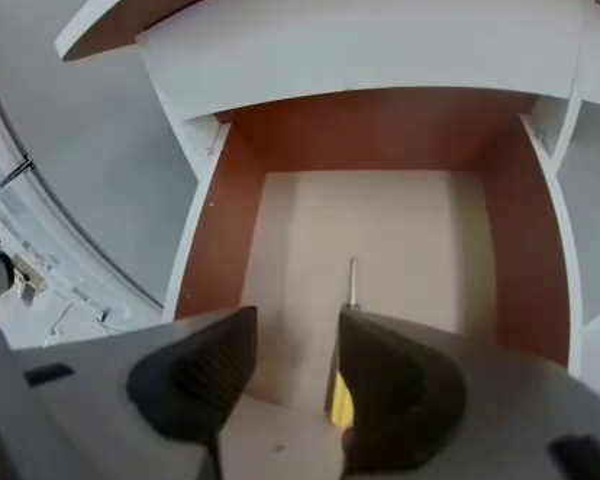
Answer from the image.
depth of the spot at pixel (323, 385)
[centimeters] It's 20.9cm away.
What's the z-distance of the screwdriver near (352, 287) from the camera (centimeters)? It's 22.3cm away.
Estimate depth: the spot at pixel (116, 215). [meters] It's about 0.435m away.
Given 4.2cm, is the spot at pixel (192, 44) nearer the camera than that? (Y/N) N
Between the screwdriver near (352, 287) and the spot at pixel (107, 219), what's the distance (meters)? Just about 0.541m.
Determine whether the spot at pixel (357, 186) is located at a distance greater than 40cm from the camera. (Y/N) N
